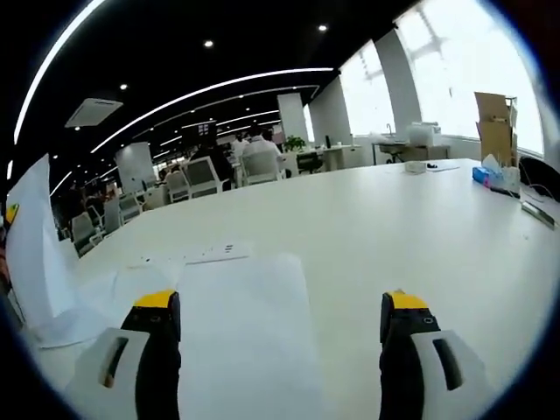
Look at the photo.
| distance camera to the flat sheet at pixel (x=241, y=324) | 162 millimeters |
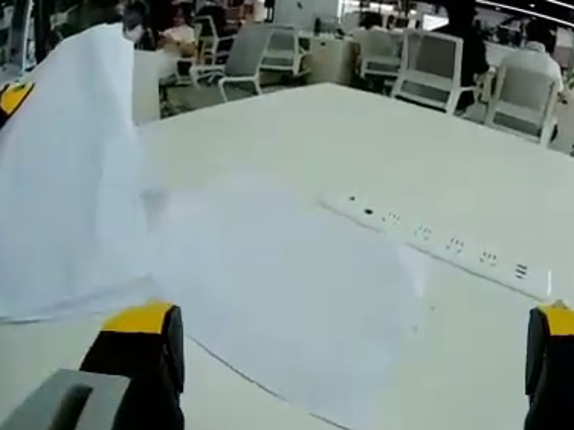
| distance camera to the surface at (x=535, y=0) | 3276 millimeters |
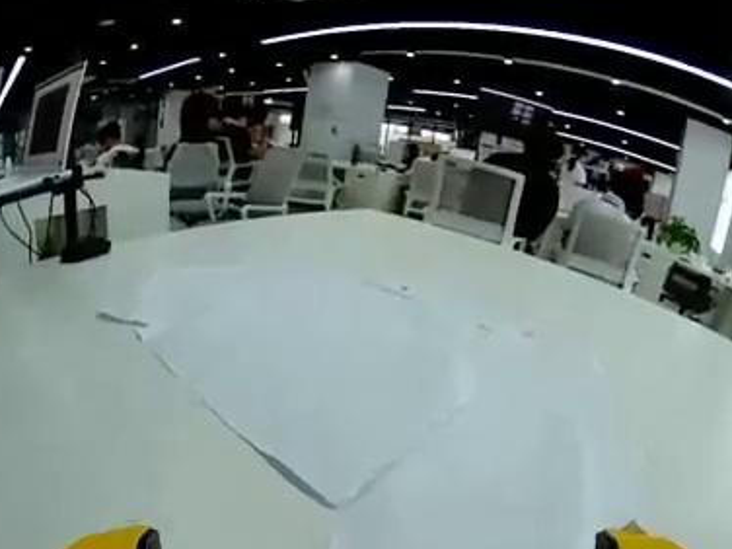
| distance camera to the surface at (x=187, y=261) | 624 millimeters |
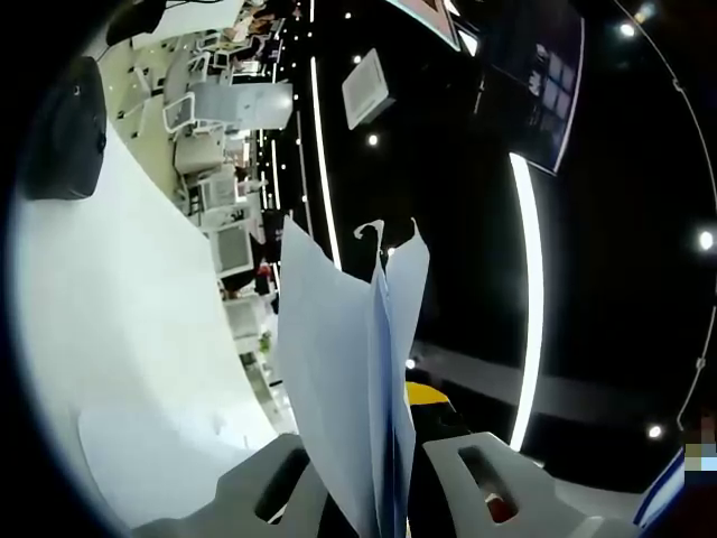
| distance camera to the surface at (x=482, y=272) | 2231 millimeters |
